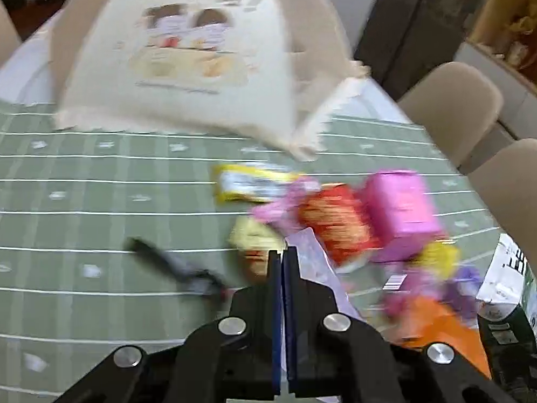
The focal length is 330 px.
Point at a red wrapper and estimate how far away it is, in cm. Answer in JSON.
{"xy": [333, 212], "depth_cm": 34.3}
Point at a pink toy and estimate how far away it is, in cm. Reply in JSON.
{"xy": [405, 224], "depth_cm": 33.7}
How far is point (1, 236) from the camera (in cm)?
25.0
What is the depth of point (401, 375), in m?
0.07
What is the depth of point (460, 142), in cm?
102.9
